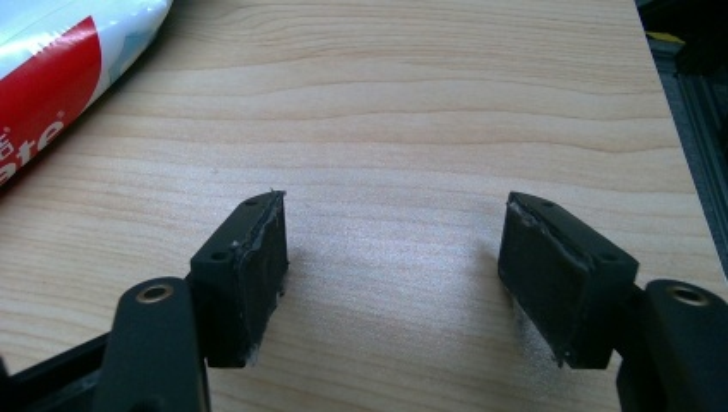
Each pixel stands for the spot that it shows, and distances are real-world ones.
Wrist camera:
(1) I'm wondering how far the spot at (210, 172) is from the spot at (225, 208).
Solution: 15 millimetres.
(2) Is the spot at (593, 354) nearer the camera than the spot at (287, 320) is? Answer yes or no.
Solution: Yes.
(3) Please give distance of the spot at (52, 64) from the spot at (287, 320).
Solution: 105 millimetres.
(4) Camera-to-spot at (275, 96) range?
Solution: 138 millimetres.
